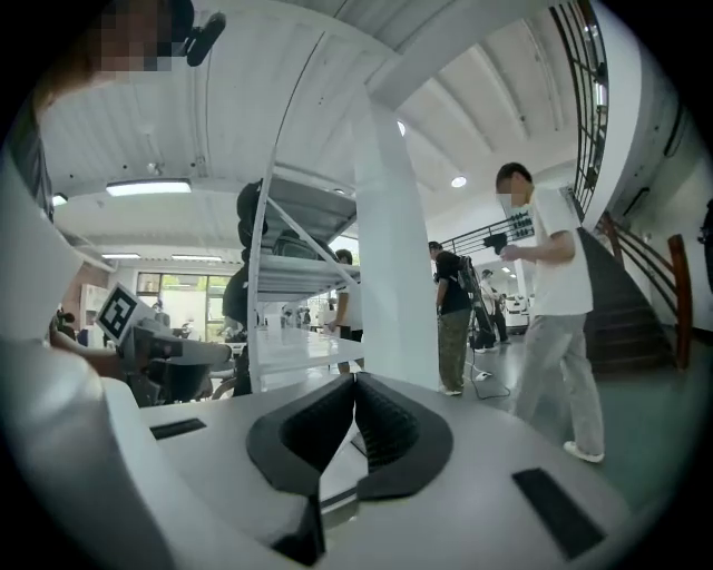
How far away from the viewer does the surface at x=488, y=155 sit? (Unit: m) about 3.5 meters
Depth of the surface at x=344, y=135 minus depth of the surface at x=403, y=332? (Unit: m) about 0.5 meters
What's the camera's distance to the surface at x=457, y=214? (Unit: m) about 5.5 meters
How much distance separates the camera from the surface at x=389, y=141? (Unit: m) about 0.7 meters
